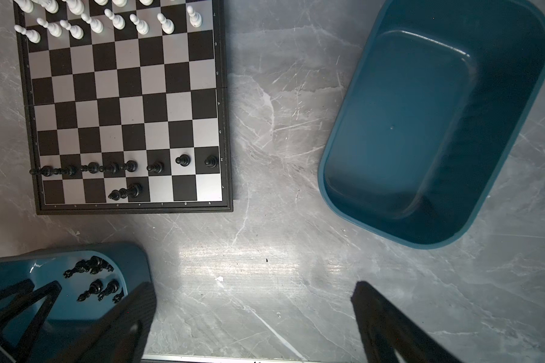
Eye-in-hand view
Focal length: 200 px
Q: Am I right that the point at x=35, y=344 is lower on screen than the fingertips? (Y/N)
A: Y.
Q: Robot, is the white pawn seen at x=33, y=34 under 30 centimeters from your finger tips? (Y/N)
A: N.
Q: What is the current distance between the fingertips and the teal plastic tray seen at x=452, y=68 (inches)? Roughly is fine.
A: 14 inches.
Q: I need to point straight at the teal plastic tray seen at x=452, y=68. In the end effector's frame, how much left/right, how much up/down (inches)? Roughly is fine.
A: 10 inches to the right / 3 inches up.
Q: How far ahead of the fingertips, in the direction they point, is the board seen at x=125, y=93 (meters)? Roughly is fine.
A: 0.25 meters.
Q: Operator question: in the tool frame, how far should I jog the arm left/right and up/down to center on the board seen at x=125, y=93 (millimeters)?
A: 178 millimeters to the left / 54 millimeters up.
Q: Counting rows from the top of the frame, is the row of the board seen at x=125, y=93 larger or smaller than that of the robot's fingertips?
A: Smaller.
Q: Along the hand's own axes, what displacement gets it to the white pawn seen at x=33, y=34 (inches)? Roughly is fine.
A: 12 inches to the left / 5 inches up / 11 inches forward.
